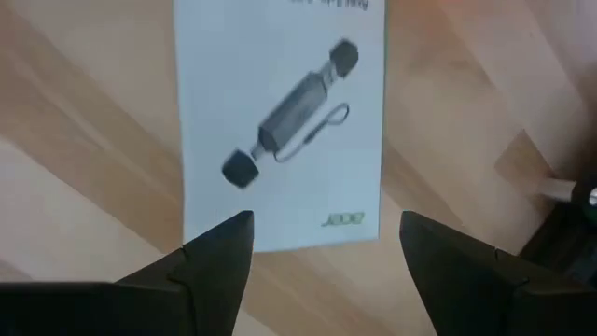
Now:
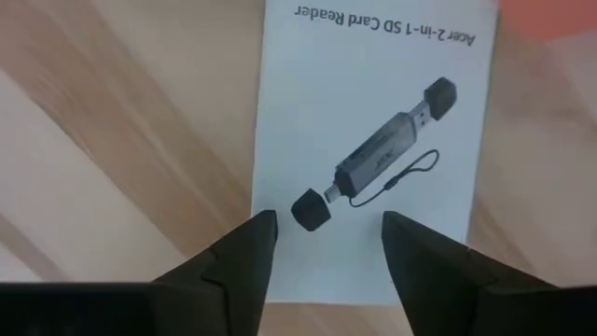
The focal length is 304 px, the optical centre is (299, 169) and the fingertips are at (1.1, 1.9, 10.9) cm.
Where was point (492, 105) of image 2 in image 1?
[391, 61]
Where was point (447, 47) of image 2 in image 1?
[344, 12]
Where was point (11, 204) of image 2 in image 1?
out of view
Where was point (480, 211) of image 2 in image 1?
[392, 154]
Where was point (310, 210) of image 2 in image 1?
[239, 169]
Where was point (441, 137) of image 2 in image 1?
[349, 92]
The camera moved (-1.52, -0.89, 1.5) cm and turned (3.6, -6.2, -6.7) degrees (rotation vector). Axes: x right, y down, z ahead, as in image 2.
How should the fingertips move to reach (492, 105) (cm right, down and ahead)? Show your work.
Same point in image 1: (391, 61)
Lens distortion: small
Corrected for the turn = (391, 61) rotated by (-3.6, 6.2, 6.7) degrees = (437, 92)
Parallax in x = 437 - 492 = -55 px
Pixels from centre = 437 - 299 = 138 px
Depth = (focal length · move right - pixels from centre · move ahead) / parallax = (304 · (-1.52) - 138 · 1.5) / (-55) = (-462.08 - 207) / (-55) = -669.08 / (-55) = 12.2 cm
Right of the camera = (x - centre x) · depth / focal length = (492 - 299) · 12.2 / 304 = 7.7 cm
Down from the camera = (y - centre y) · depth / focal length = (105 - 169) · 12.2 / 304 = -2.6 cm
Offset = (right, down, depth) - fingertips = (7.7, -2.6, 12.2) - (1.1, 1.9, 10.9) = (6.6, -4.5, 1.3) cm
Between the fingers? no
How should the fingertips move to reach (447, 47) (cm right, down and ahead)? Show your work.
Same point in image 1: (344, 12)
Lens distortion: small
Corrected for the turn = (344, 12) rotated by (-3.6, 6.2, 6.7) degrees = (393, 40)
Parallax in x = 393 - 447 = -54 px
Pixels from centre = 393 - 299 = 94 px
Depth = (focal length · move right - pixels from centre · move ahead) / parallax = (304 · (-1.52) - 94 · 1.5) / (-54) = (-462.08 - 141) / (-54) = -603.08 / (-54) = 11.2 cm
Right of the camera = (x - centre x) · depth / focal length = (447 - 299) · 11.2 / 304 = 5.5 cm
Down from the camera = (y - centre y) · depth / focal length = (47 - 169) · 11.2 / 304 = -4.5 cm
Offset = (right, down, depth) - fingertips = (5.5, -4.5, 11.2) - (1.1, 1.9, 10.9) = (4.4, -6.4, 0.3) cm
Between the fingers? no
